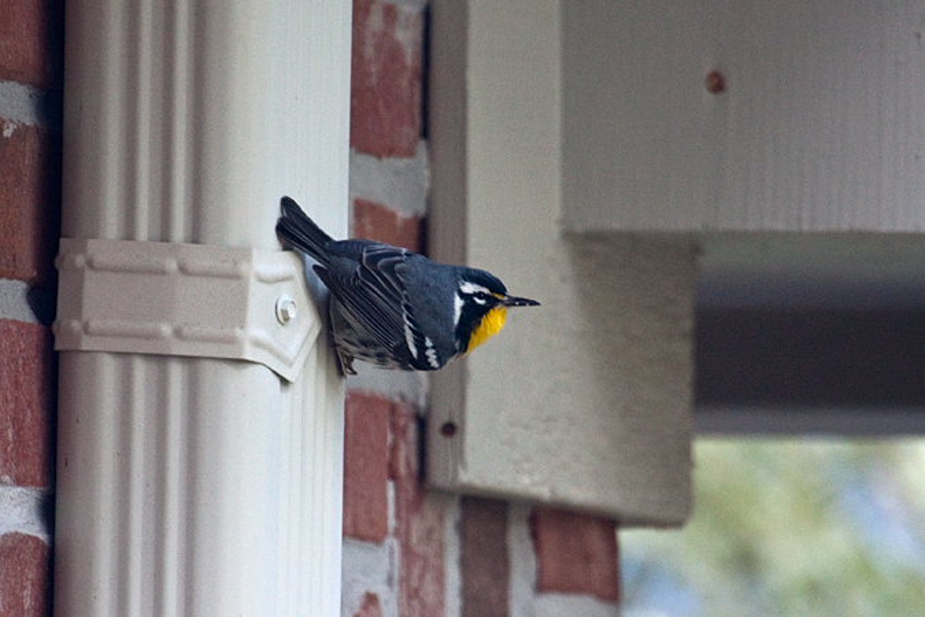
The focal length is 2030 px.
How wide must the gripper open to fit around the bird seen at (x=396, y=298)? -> A grasp on the bird seen at (x=396, y=298) requires a jaw opening of about 5.0 centimetres.
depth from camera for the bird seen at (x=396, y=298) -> The bird seen at (x=396, y=298) lies at roughly 78.4 centimetres from the camera.
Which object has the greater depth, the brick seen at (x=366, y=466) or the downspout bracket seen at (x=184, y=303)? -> Out of the brick seen at (x=366, y=466) and the downspout bracket seen at (x=184, y=303), the one further from the camera is the brick.
